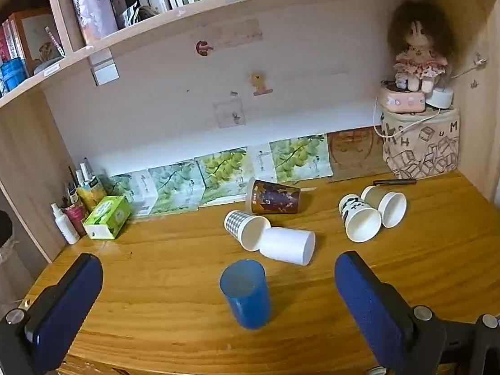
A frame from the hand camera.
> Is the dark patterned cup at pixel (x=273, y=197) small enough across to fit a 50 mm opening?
No
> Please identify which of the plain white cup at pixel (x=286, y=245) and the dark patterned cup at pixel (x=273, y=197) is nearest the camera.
plain white cup
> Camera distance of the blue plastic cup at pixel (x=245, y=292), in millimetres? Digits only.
327
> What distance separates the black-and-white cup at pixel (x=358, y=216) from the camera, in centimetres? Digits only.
44.3
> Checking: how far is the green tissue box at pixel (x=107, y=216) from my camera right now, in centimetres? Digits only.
67.8
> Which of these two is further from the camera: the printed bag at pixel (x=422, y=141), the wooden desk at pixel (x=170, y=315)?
printed bag
